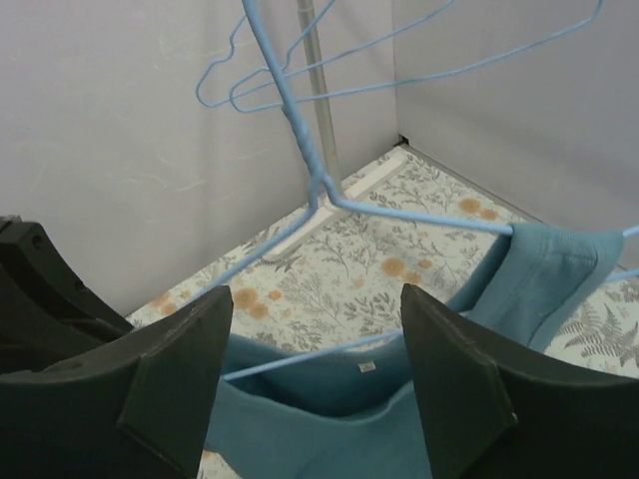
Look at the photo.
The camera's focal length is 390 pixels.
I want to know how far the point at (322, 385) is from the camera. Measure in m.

I'd say 0.281 metres.

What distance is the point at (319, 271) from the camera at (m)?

0.703 metres.

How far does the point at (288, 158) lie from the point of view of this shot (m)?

I'd estimate 0.786 metres.

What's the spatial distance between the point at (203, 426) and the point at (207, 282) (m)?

They're about 0.647 metres apart.

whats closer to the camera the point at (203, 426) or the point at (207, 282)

The point at (203, 426) is nearer.

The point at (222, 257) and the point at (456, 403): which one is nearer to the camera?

Going with the point at (456, 403).

